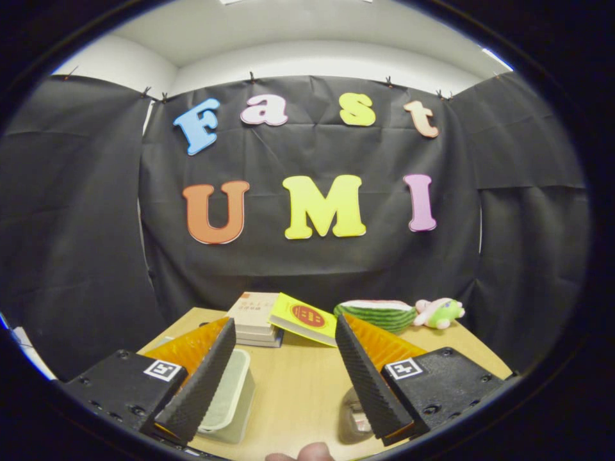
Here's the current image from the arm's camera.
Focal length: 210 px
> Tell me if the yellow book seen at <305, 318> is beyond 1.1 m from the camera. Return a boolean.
false
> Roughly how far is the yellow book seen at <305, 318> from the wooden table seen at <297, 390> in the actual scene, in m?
0.287 m
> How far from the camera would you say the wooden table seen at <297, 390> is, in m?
0.378 m
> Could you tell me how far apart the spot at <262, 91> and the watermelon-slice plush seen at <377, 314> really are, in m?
1.392 m
